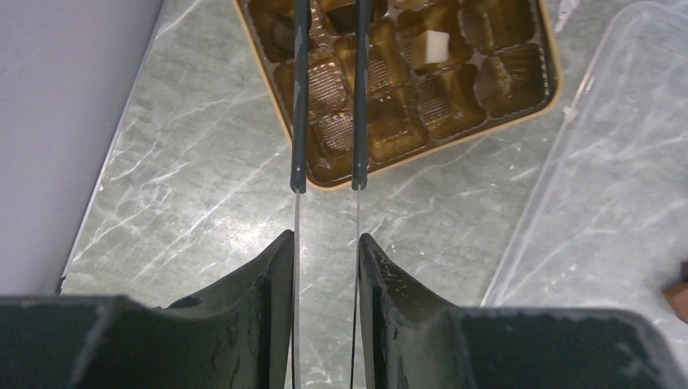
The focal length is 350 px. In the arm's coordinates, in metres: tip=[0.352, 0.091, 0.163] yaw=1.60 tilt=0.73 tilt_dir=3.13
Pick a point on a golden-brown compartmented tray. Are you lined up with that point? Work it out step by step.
Golden-brown compartmented tray: pixel (443, 103)
Where the gripper would land if it went straight down: (330, 189)
Error right in the picture ≈ 0.088 m
Error up in the picture ≈ 0.069 m
Picture right, in the arm's axes = (cos(yaw), sin(yaw)) = (cos(1.60), sin(1.60)) = (-0.029, 1.000)
Picture up, in the arm's axes = (-sin(yaw), cos(yaw)) = (-1.000, -0.029)
Move = error right × picture right + error up × picture up = 0.088 × (-0.029, 1.000) + 0.069 × (-1.000, -0.029) = (-0.072, 0.086) m
Goal = tip + move = (0.352, 0.091) + (-0.072, 0.086) = (0.280, 0.177) m
Length of the move = √((-0.072)² + 0.086²) = 0.112 m
Lined up (within 0.02 m)? 0.112 ≥ 0.02, so no
